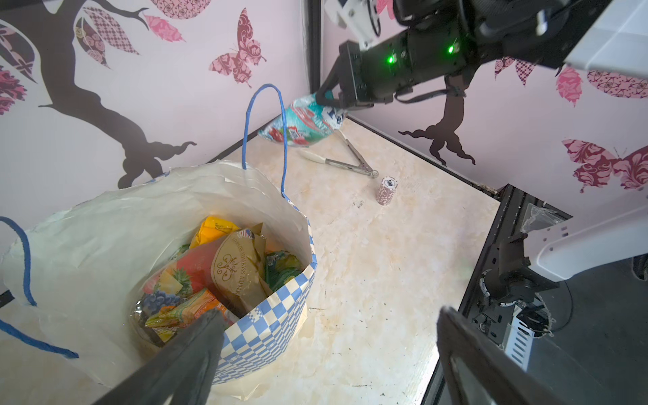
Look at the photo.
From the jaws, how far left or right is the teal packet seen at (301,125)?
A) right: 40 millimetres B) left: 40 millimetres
B)
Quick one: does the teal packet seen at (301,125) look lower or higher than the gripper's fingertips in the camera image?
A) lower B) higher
B)
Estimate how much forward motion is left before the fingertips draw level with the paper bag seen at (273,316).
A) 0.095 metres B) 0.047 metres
A)
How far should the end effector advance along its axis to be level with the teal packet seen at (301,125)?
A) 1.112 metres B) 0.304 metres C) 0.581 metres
B)
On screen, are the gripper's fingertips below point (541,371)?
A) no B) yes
A)
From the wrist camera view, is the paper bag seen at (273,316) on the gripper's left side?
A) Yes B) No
A)
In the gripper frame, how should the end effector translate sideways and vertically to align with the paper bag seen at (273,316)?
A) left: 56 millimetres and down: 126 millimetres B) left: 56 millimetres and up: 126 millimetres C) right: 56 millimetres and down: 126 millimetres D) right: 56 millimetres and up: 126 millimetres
A)
